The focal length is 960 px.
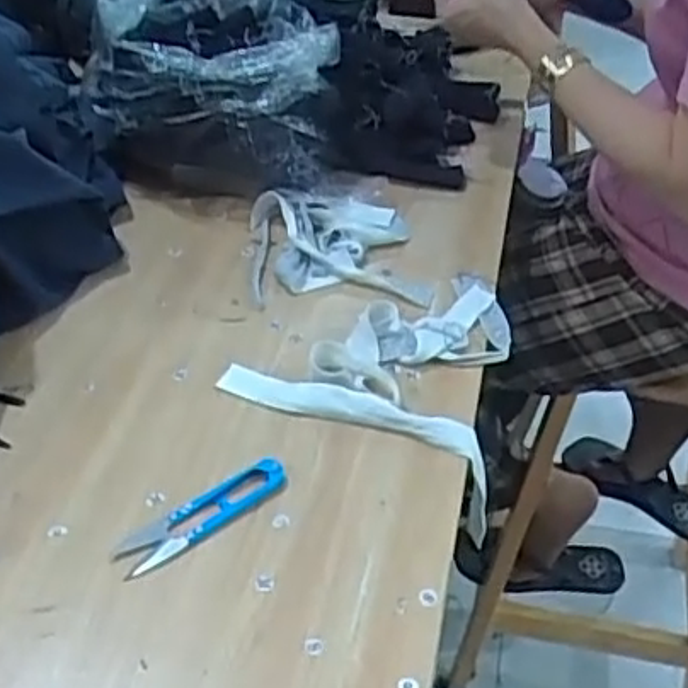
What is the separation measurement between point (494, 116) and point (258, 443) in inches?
21.05

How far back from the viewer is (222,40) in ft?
2.914

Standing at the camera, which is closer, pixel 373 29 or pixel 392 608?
pixel 392 608

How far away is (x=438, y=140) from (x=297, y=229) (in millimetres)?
200

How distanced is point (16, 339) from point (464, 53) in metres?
0.592

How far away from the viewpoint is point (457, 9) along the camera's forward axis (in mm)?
889

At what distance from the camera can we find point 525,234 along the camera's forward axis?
981mm

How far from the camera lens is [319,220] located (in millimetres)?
873

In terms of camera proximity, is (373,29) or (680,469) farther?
(680,469)

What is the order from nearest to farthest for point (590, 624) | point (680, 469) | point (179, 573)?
point (179, 573) < point (590, 624) < point (680, 469)

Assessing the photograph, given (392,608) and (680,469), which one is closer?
(392,608)

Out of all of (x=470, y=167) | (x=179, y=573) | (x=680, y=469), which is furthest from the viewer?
(x=680, y=469)

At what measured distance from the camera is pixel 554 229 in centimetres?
95.7

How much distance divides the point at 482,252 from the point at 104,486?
0.434 meters

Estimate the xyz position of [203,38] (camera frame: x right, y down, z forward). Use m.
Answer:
(-0.128, -0.281, 0.884)

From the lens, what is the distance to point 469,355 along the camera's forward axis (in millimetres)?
752

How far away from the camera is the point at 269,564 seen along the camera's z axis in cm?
61.0

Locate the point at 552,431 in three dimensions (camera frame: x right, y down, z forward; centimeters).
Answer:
(24.6, 10.3, 112.0)

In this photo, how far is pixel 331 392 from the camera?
2.309ft

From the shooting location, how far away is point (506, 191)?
95.3 cm

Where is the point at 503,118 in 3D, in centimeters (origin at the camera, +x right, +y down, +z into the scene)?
(17.6, -25.0, 104.6)

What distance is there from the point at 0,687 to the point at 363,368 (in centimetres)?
31.5

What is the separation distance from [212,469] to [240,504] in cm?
4.3
